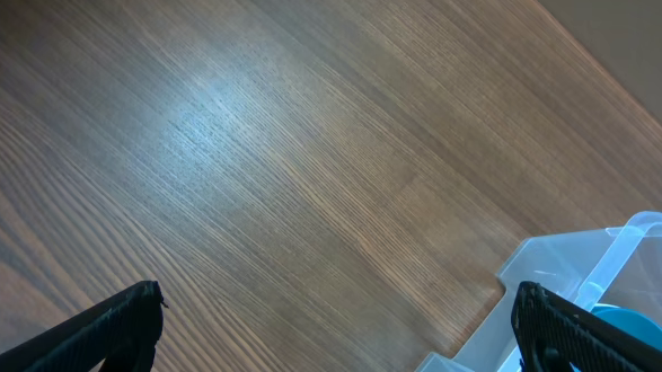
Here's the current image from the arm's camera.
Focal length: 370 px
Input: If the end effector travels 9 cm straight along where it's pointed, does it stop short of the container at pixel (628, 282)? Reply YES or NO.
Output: YES.
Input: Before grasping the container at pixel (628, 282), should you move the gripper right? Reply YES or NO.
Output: YES.
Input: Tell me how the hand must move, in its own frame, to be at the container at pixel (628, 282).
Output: 27.1 cm to the right; 17.2 cm down; 18.9 cm forward.
